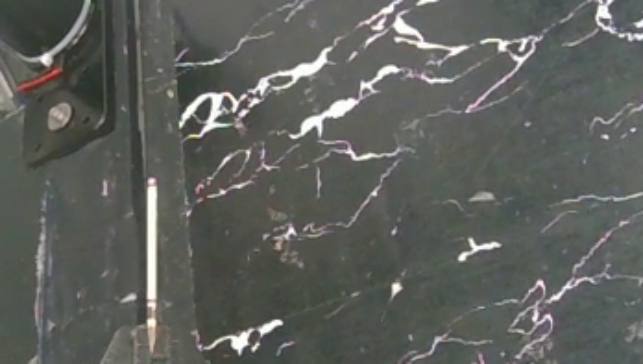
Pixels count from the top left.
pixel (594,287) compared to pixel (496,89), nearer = pixel (594,287)
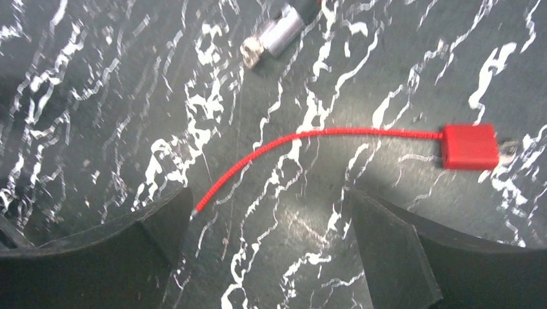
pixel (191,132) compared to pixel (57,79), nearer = pixel (191,132)
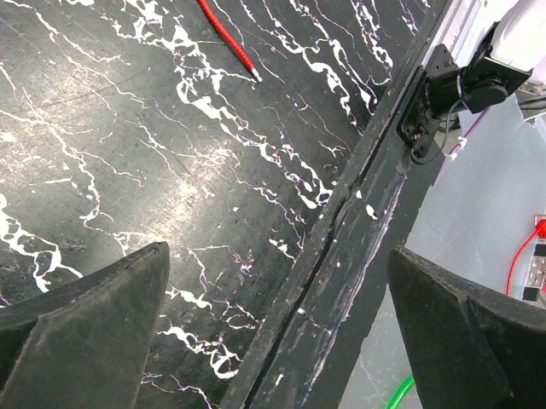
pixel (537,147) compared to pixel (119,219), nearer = pixel (119,219)
